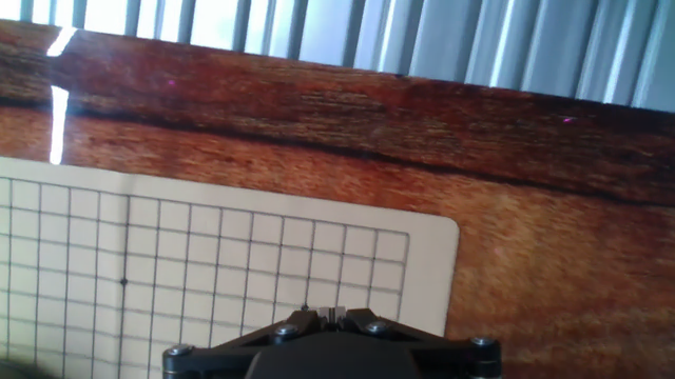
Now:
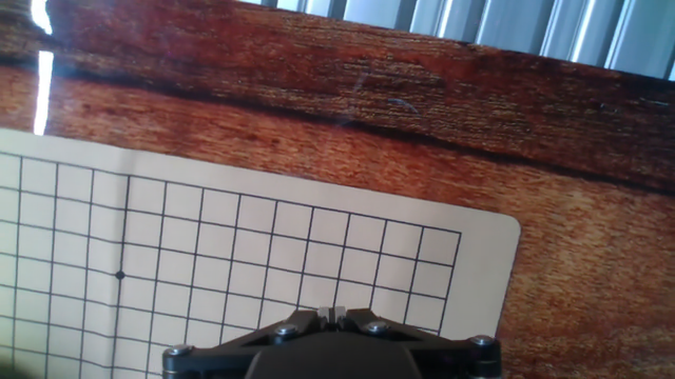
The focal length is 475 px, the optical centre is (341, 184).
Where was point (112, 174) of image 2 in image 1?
[115, 195]
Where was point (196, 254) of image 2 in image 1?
[187, 261]
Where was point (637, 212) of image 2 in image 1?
[558, 210]
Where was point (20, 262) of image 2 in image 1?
[41, 274]
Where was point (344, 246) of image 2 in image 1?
[311, 249]
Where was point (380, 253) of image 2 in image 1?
[342, 254]
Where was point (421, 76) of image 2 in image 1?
[366, 103]
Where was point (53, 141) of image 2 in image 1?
[66, 169]
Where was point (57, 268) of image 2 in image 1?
[71, 279]
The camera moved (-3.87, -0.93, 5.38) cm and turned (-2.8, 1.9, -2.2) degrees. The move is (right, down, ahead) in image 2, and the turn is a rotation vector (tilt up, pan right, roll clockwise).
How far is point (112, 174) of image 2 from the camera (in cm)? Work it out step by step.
In image 1: (115, 195)
Lens distortion: small
Corrected for the turn = (115, 195) rotated by (2.8, -1.9, 2.2) degrees = (95, 163)
Parallax in x = 95 - 112 = -17 px
Pixels from centre = 95 - 341 = -246 px
Depth = (focal length × move right - pixels from centre × move ahead) / parallax = (475 × (-3.87) - (-246) × 5.38) / (-17) = (-1838.25 - (-1323.48)) / (-17) = -514.77 / (-17) = 30.3 cm
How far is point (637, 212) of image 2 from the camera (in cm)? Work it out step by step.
In image 1: (558, 210)
Lens distortion: small
Corrected for the turn = (558, 210) rotated by (2.8, -1.9, 2.2) degrees = (538, 194)
Parallax in x = 538 - 637 = -99 px
Pixels from centre = 538 - 341 = 197 px
Depth = (focal length × move right - pixels from centre × move ahead) / parallax = (475 × (-3.87) - 197 × 5.38) / (-99) = (-1838.25 - 1059.86) / (-99) = -2898.11 / (-99) = 29.3 cm
